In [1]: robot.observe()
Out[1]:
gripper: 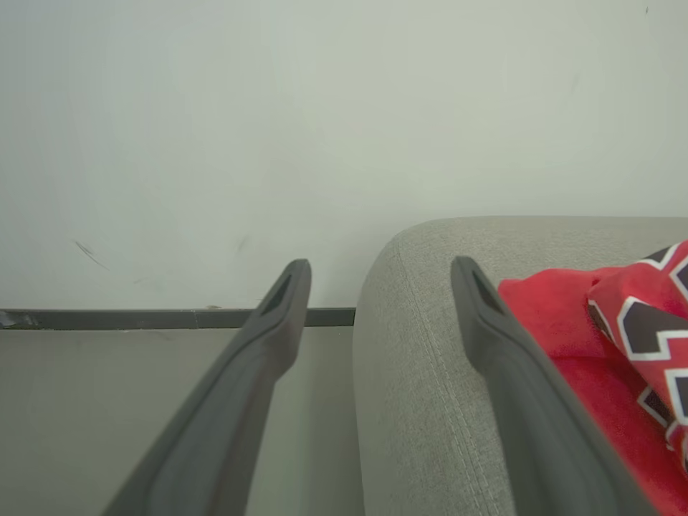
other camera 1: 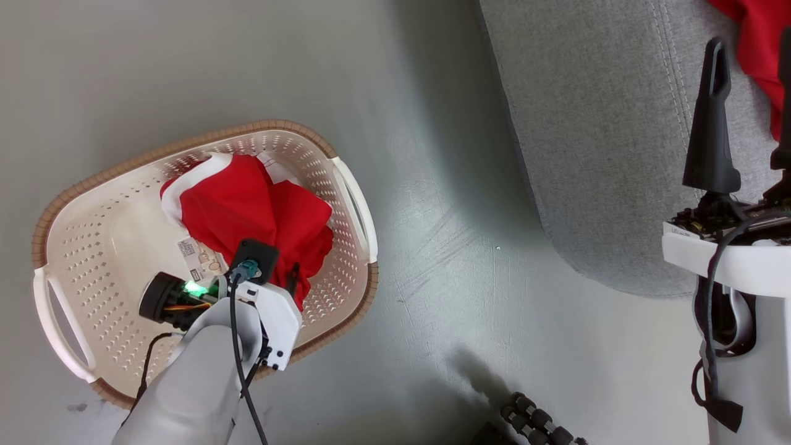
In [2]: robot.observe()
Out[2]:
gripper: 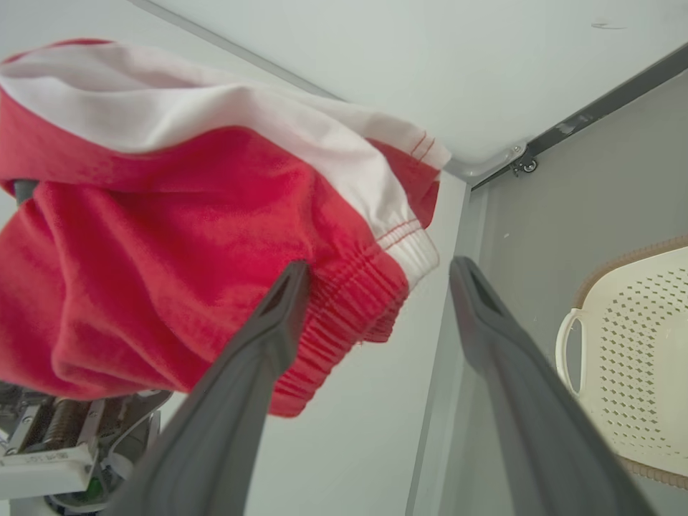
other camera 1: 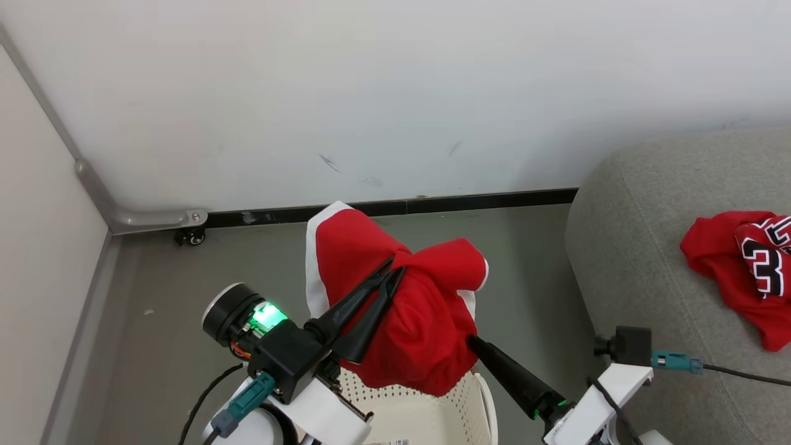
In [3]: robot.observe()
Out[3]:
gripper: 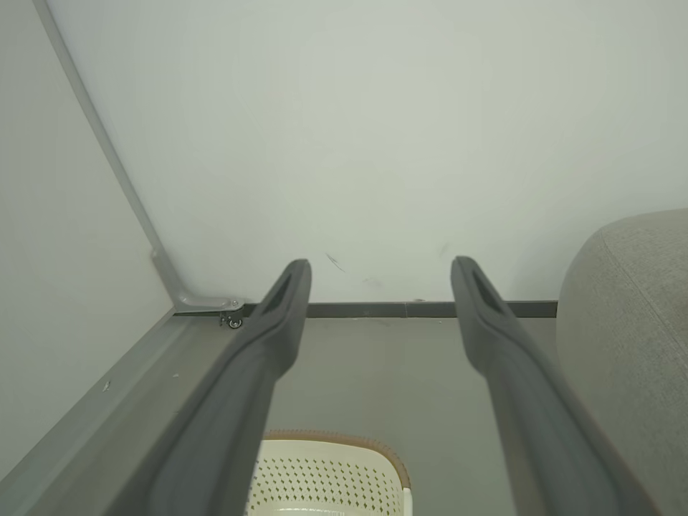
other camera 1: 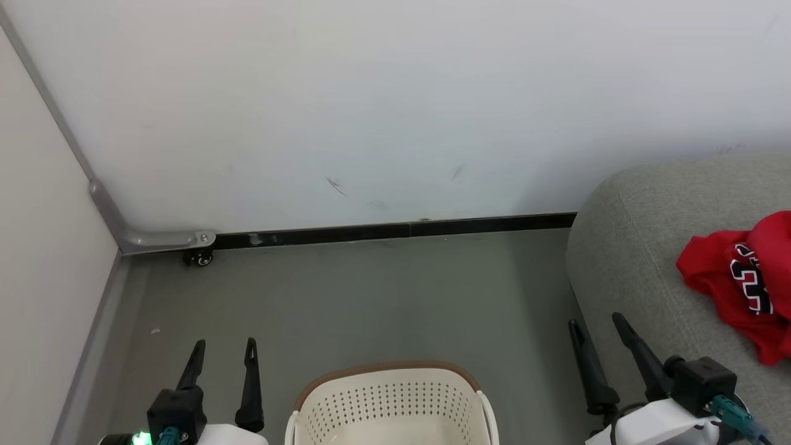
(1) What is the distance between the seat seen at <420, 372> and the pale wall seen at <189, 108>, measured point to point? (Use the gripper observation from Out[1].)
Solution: 50.9 centimetres
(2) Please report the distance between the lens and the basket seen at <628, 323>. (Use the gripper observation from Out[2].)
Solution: 46.4 centimetres
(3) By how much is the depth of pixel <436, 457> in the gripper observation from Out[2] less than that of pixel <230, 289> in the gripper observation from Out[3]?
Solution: 20.9 centimetres
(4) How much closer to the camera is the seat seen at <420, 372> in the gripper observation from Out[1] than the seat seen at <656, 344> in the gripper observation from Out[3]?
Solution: 4.1 centimetres
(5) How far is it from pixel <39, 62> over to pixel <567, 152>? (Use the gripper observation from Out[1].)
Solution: 81.3 centimetres
